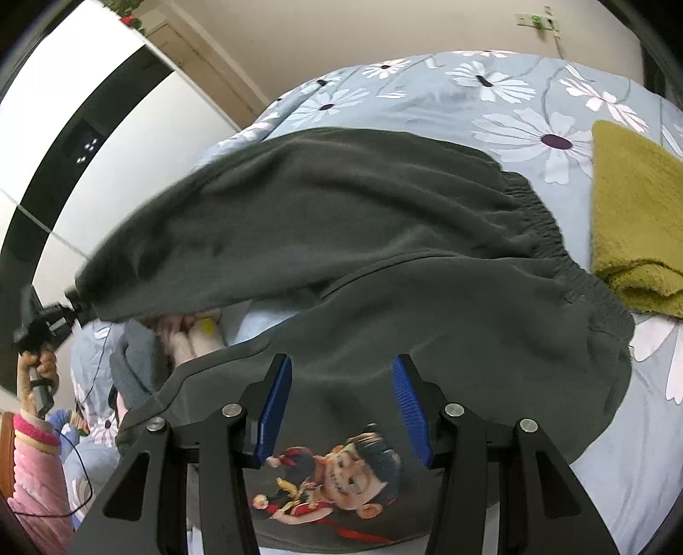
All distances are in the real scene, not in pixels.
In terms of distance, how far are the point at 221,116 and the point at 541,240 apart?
1.55 metres

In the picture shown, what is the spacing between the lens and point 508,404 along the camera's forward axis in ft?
0.42

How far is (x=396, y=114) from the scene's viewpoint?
0.956ft

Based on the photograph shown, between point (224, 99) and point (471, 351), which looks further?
point (224, 99)

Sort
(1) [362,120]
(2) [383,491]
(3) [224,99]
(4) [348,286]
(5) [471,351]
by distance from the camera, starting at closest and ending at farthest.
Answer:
1. (2) [383,491]
2. (5) [471,351]
3. (4) [348,286]
4. (1) [362,120]
5. (3) [224,99]

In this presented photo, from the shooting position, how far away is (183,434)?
0.06 meters

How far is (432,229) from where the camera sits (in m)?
0.20

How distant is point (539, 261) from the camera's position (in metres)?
0.17

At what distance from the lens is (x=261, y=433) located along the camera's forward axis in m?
0.07

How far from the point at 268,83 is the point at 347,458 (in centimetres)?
291.2

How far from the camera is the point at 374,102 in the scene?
1.001 ft

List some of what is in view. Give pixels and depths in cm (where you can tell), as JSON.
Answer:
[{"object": "folded mustard-yellow towel", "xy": [636, 218]}, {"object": "flowered blue bedspread", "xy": [491, 98], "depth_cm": 31.1}]

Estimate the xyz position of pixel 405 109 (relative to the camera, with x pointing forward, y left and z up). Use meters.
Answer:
(0.297, -0.092, 0.258)

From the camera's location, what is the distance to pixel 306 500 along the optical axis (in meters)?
0.14

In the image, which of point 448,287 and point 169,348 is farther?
point 169,348

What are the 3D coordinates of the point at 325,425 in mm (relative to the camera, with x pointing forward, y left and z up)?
(165, 10, -92)

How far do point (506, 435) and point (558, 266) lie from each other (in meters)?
0.17

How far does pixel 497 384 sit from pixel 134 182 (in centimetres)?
147.8
